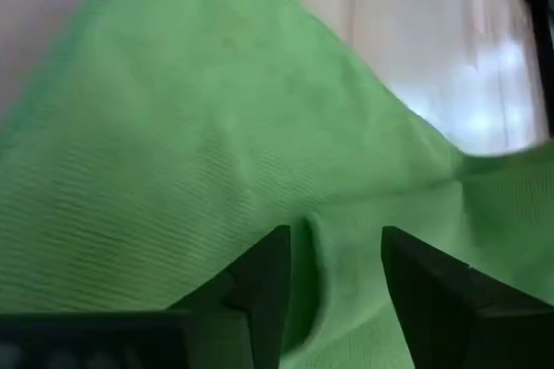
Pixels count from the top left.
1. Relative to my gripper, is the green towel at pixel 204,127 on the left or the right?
left
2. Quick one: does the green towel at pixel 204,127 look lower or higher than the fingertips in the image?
higher
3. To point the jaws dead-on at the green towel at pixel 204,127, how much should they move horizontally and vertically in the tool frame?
left: 0.050 metres; up: 0.033 metres
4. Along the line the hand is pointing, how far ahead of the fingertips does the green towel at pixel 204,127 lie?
0.024 metres
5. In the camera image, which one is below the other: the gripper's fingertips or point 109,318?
point 109,318
